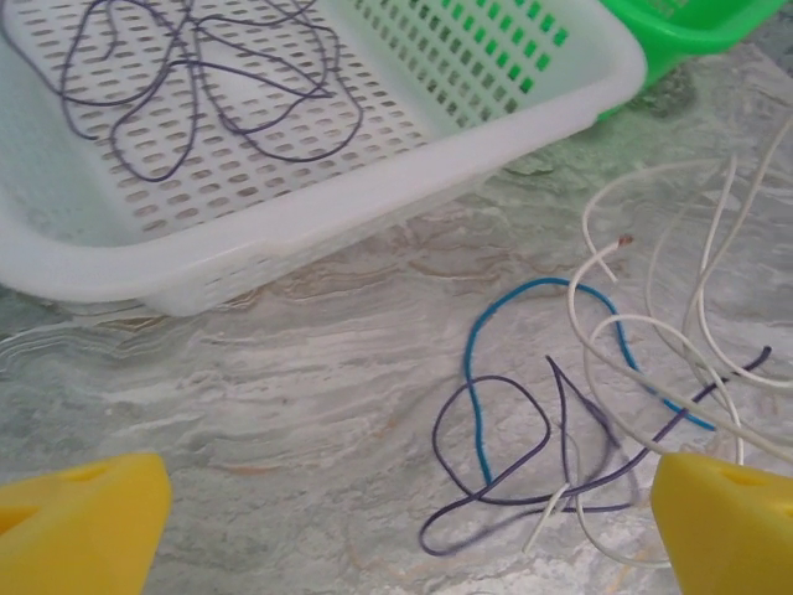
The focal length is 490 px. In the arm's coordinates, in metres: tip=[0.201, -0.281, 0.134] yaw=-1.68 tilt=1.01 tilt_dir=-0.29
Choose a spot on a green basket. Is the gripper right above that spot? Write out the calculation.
Green basket: pixel (675, 30)
Spot straight below the gripper: (329, 536)
Gap right in the picture ≈ 0.151 m
Gap up in the picture ≈ 0.237 m
Picture right, in the arm's axes = (cos(yaw), sin(yaw)) = (cos(-1.68), sin(-1.68)) = (-0.109, -0.994)
Picture up, in the arm's axes = (-sin(yaw), cos(yaw)) = (0.994, -0.109)
Move = gap right × picture right + gap up × picture up = 0.151 × (-0.109, -0.994) + 0.237 × (0.994, -0.109) = (0.219, -0.176) m
Goal = tip + move = (0.201, -0.281) + (0.219, -0.176) = (0.420, -0.457) m
Distance to move = √(0.219² + (-0.176)²) = 0.281 m
Lined up (within 0.02 m)? 0.281 ≥ 0.02, so no
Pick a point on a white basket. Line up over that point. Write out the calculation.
White basket: pixel (466, 86)
Spot straight below the gripper: (329, 536)
Gap right in the picture ≈ 0.056 m
Gap up in the picture ≈ 0.236 m
Picture right, in the arm's axes = (cos(yaw), sin(yaw)) = (cos(-1.68), sin(-1.68)) = (-0.109, -0.994)
Picture up, in the arm's axes = (-sin(yaw), cos(yaw)) = (0.994, -0.109)
Move = gap right × picture right + gap up × picture up = 0.056 × (-0.109, -0.994) + 0.236 × (0.994, -0.109) = (0.228, -0.081) m
Goal = tip + move = (0.201, -0.281) + (0.228, -0.081) = (0.429, -0.362) m
Distance to move = √(0.228² + (-0.081)²) = 0.242 m
Lined up before moving (within 0.02 m)? 0.242 ≥ 0.02, so no
